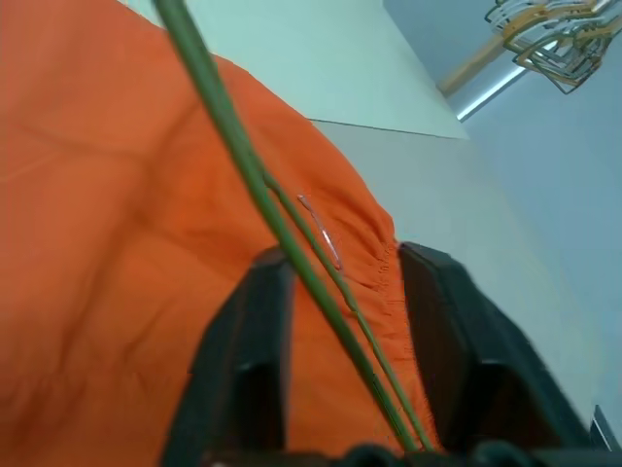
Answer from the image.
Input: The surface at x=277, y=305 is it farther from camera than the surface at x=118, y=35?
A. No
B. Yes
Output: A
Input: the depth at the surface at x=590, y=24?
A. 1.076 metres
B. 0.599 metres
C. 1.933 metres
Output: B
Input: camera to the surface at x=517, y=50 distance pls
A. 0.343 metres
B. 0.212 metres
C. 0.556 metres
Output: C
